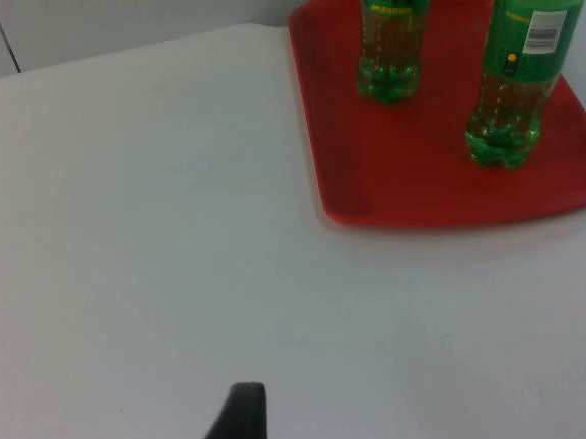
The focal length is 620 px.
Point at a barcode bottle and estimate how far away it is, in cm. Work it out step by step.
Location: (514, 91)
Edge pixels: (481, 69), (552, 87)
Span in the image = sqrt((552 - 481)^2 + (87 - 69)^2) = 73 px
Physical span ≈ 5.7 cm
Depth = focal length * physical span / span in the image = 620 * 5.7 / 73 = 48.4 cm
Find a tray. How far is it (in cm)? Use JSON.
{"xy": [424, 194], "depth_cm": 54.1}
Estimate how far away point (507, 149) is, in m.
0.540
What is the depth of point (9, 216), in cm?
56.2
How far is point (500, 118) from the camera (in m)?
0.525
